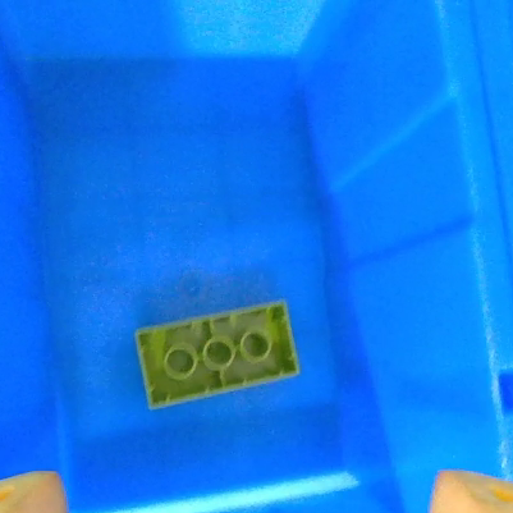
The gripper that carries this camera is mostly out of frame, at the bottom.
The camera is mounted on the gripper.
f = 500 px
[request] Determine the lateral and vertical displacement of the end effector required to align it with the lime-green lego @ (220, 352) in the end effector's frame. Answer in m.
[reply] It's 0.010 m to the left and 0.037 m down in the gripper's frame.
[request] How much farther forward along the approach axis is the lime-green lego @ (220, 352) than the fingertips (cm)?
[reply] Roughly 11.4 cm.
